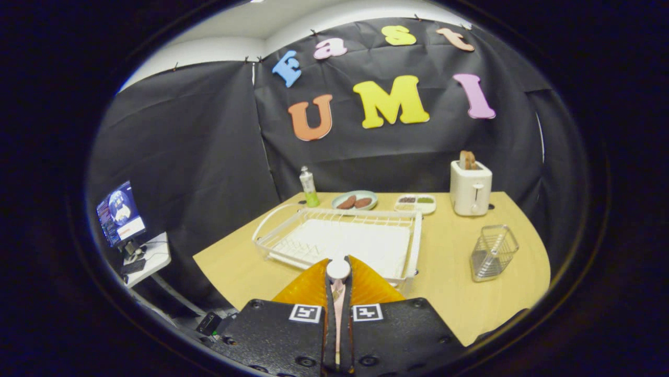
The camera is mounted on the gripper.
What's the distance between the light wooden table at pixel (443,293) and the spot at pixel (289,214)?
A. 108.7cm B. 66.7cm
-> B. 66.7cm
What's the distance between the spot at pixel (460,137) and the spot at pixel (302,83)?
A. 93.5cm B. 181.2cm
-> A. 93.5cm
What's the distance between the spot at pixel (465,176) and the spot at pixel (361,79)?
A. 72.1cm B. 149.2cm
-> A. 72.1cm
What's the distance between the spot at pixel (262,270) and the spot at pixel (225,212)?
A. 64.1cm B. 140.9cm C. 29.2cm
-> A. 64.1cm
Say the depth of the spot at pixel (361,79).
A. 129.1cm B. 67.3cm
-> B. 67.3cm
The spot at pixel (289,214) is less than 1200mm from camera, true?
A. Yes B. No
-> A. Yes
